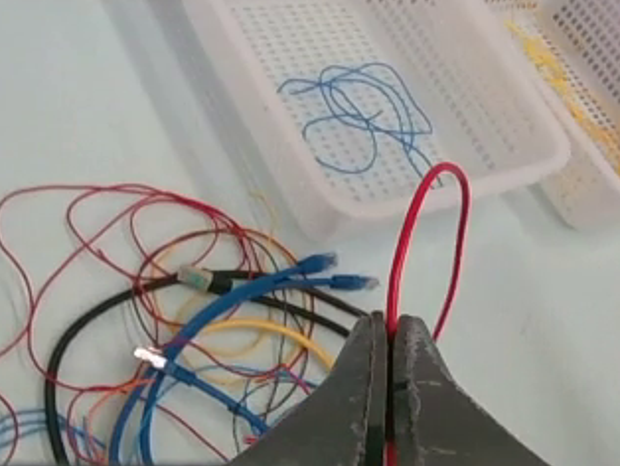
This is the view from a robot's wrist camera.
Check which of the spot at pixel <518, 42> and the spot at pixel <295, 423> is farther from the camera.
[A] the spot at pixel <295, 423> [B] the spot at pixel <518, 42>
[B] the spot at pixel <518, 42>
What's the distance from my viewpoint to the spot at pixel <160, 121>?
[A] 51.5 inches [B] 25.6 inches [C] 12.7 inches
[B] 25.6 inches
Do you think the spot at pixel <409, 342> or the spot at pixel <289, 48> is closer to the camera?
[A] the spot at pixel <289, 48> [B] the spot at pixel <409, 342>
[B] the spot at pixel <409, 342>
